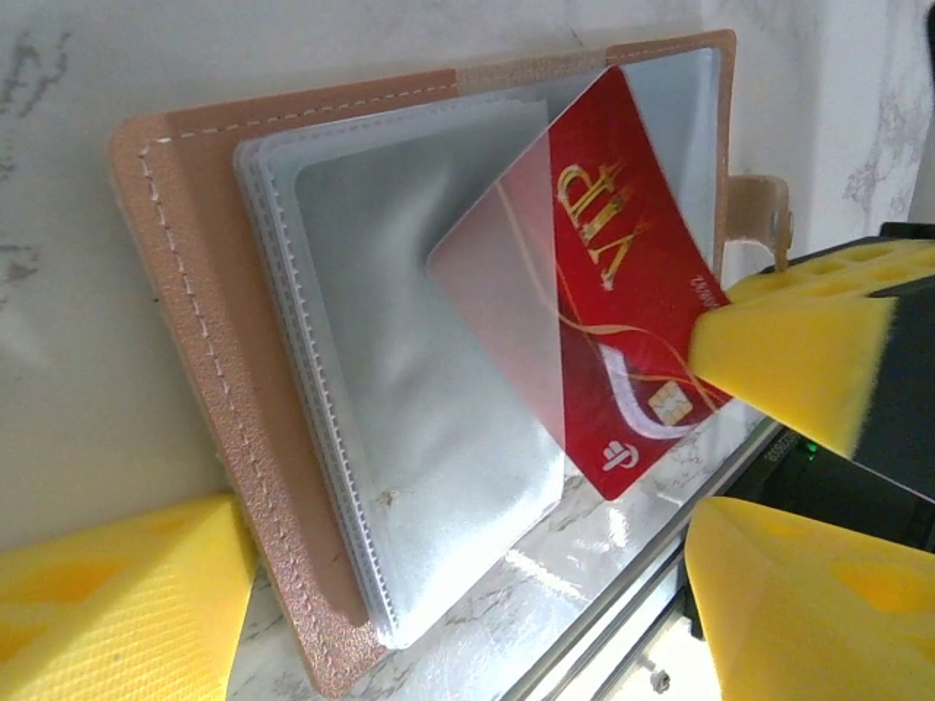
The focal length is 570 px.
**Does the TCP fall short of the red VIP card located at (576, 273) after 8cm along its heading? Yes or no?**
No

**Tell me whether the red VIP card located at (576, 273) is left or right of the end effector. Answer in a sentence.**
Pretty sure it's right.

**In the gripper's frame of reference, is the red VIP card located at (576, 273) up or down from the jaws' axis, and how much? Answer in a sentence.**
Move the gripper 2.9cm up.

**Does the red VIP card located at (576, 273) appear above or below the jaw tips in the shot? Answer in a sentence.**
In the shot, the red VIP card located at (576, 273) is above the jaw tips.

